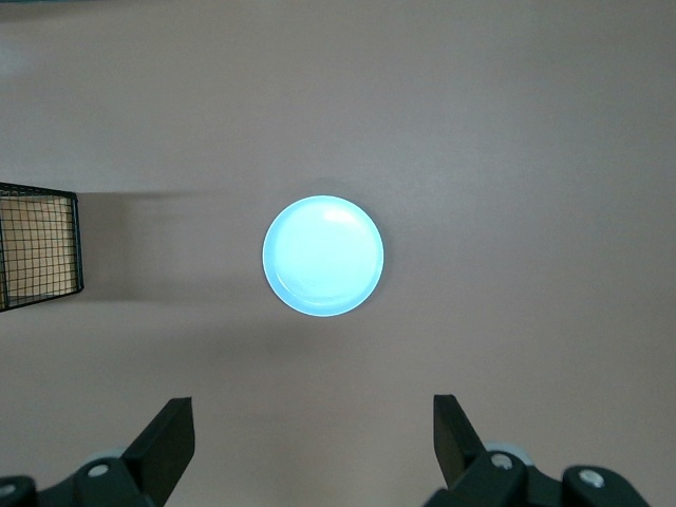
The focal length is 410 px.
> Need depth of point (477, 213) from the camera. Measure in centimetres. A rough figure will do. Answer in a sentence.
The camera is 63 centimetres from point (477, 213).
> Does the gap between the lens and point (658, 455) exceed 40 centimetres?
Yes.
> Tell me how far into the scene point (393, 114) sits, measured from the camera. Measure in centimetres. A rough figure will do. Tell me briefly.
Maybe 62 centimetres.
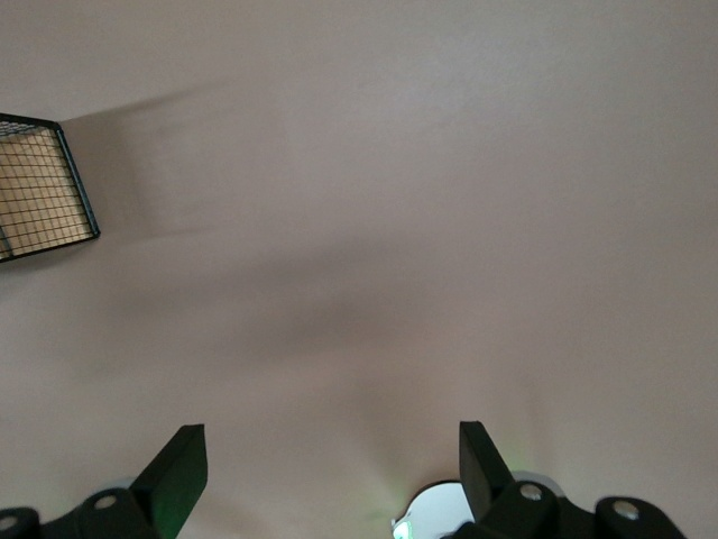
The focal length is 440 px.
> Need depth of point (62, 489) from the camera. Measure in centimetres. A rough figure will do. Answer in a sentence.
The camera is 72 centimetres from point (62, 489).
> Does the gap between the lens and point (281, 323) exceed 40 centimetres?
Yes.
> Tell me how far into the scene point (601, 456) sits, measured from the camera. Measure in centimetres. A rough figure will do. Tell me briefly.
Maybe 64 centimetres.
